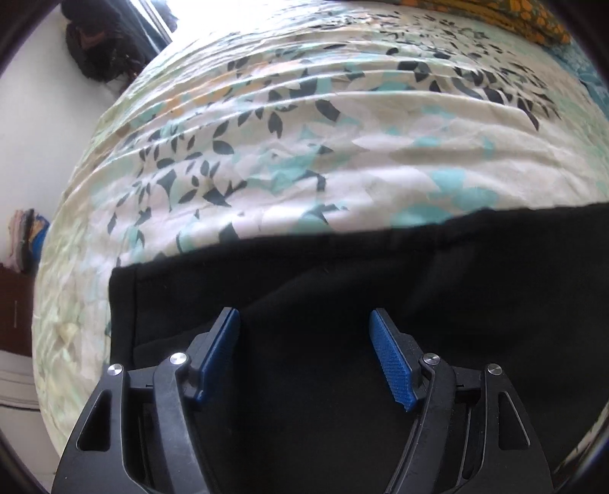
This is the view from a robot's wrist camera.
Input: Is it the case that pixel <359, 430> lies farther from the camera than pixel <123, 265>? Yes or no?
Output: No
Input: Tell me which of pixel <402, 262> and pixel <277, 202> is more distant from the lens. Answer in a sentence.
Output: Seen from the camera, of pixel <402, 262> and pixel <277, 202> the further one is pixel <277, 202>.
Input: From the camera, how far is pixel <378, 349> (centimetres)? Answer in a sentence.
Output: The estimated depth of pixel <378, 349> from the camera is 10.0 centimeters.
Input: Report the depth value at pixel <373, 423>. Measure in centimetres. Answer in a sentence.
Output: The distance between the camera and pixel <373, 423> comes out to 9.4 centimeters.
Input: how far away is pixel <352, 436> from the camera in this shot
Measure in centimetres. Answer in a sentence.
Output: From where the picture was taken, pixel <352, 436> is about 9.3 centimeters away.
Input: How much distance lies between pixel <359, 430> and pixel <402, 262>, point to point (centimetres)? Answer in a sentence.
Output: Measured point to point, pixel <359, 430> and pixel <402, 262> are 9.3 centimeters apart.
